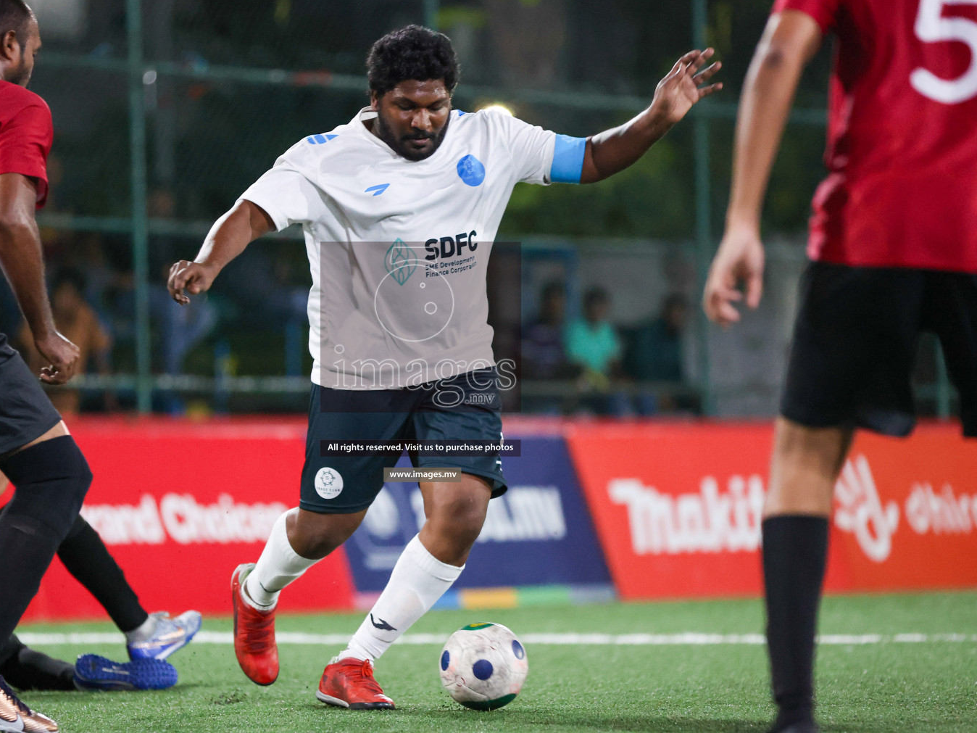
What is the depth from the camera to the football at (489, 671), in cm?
844.5
